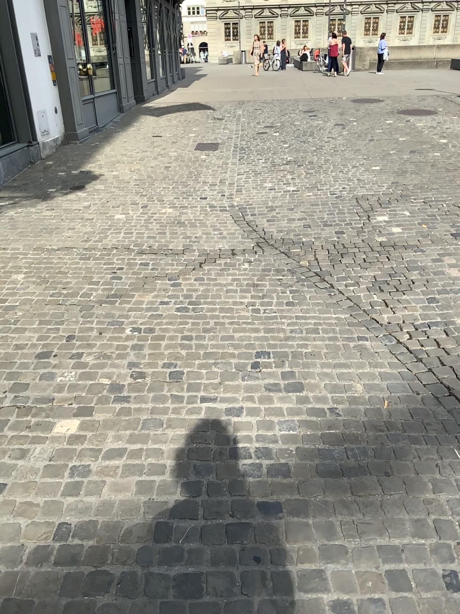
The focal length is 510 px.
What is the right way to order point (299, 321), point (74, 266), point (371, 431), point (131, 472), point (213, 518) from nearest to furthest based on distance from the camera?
1. point (213, 518)
2. point (131, 472)
3. point (371, 431)
4. point (299, 321)
5. point (74, 266)

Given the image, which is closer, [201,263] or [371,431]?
[371,431]

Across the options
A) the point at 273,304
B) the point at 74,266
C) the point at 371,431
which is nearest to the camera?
the point at 371,431

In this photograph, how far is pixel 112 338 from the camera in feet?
9.90

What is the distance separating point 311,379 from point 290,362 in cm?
19

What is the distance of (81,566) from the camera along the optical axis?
168 centimetres

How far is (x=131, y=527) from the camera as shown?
1.81 metres

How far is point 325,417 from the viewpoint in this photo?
2.38 m

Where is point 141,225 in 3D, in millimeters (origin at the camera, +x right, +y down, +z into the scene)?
(-830, -708, 4832)

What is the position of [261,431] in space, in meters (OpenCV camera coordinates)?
(0.14, 0.59, 2.30)

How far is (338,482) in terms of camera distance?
2.02m

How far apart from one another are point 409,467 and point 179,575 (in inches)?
40.1

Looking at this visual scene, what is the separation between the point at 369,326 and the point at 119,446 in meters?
1.71

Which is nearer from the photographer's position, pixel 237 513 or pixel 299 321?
pixel 237 513

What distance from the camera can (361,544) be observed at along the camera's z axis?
1.76 meters

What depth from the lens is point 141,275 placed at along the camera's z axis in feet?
12.6

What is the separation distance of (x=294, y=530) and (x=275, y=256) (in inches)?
104

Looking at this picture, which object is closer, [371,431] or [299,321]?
[371,431]

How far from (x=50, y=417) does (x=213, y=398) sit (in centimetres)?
77

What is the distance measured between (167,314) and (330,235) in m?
1.91

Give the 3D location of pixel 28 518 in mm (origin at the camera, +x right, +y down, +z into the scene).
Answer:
(-726, 788, 1849)

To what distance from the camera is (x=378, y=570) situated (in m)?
1.68

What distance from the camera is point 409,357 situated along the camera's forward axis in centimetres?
284
